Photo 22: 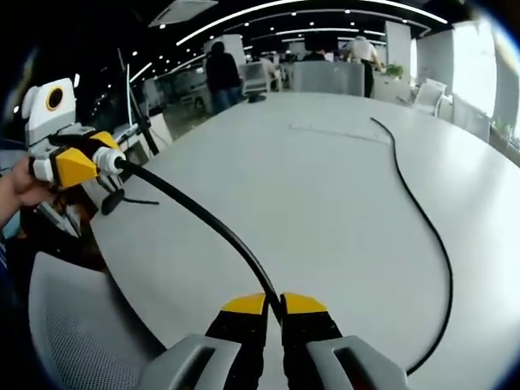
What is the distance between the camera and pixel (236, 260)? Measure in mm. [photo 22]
~224 mm
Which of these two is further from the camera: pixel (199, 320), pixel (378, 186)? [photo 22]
pixel (378, 186)
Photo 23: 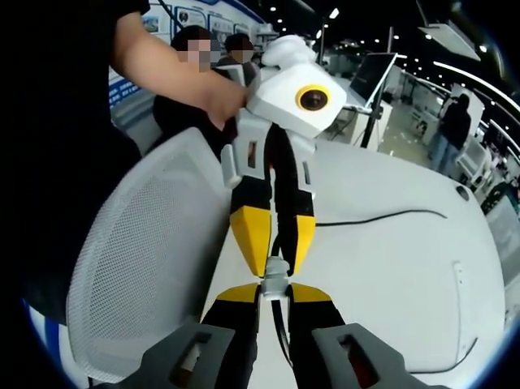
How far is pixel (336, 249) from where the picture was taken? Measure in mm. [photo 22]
~207 mm
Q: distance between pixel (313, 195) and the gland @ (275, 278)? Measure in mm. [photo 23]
~76 mm
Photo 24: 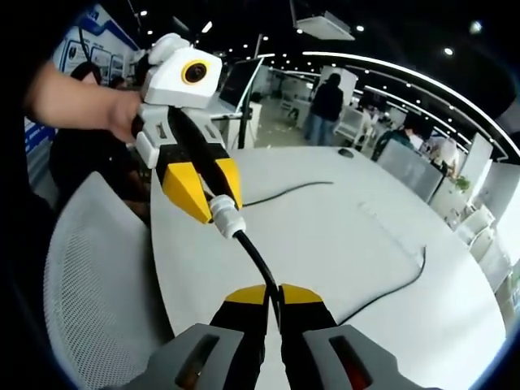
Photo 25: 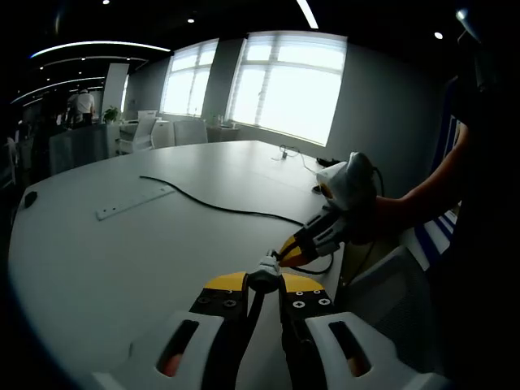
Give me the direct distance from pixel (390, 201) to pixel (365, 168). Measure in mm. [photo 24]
~279 mm
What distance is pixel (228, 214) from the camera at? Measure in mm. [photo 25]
~503 mm
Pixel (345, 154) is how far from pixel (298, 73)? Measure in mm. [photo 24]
~5190 mm
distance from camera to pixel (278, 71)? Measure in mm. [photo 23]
~102 mm
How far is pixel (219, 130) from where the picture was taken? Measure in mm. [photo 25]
~2442 mm
